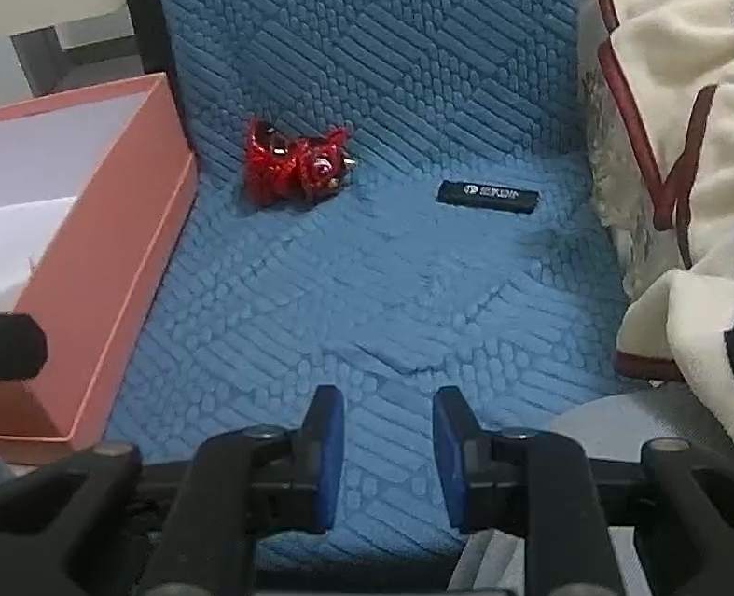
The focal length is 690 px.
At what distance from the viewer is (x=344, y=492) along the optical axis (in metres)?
0.380

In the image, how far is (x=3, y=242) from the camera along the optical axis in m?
0.638

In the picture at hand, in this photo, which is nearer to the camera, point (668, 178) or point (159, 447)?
point (668, 178)

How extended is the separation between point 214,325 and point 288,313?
2.23 inches

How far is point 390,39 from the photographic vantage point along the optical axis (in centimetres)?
55.1

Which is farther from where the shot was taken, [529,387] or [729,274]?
[529,387]

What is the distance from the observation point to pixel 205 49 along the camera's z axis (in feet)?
1.858

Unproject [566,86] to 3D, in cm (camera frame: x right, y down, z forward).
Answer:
(17.2, -18.1, 55.5)

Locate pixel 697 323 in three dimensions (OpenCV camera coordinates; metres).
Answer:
(0.126, 0.011, 0.242)

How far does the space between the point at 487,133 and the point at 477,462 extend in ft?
1.736

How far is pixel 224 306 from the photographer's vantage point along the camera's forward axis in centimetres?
51.1

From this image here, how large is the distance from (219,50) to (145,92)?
8.2 centimetres

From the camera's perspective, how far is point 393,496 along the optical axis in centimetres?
37.3

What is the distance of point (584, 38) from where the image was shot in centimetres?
54.3

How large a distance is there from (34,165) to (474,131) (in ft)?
1.461

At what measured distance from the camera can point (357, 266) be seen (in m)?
0.525

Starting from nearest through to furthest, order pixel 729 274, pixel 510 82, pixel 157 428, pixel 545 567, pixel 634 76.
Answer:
pixel 545 567 → pixel 729 274 → pixel 634 76 → pixel 157 428 → pixel 510 82

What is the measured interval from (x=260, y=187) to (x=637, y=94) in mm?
325

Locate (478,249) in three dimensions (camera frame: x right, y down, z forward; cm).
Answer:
(8.5, -3.6, 51.7)

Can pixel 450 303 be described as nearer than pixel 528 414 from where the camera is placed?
No

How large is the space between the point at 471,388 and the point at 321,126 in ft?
0.979

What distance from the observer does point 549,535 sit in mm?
70

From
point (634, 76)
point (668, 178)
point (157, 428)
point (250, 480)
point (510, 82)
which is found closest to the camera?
point (250, 480)
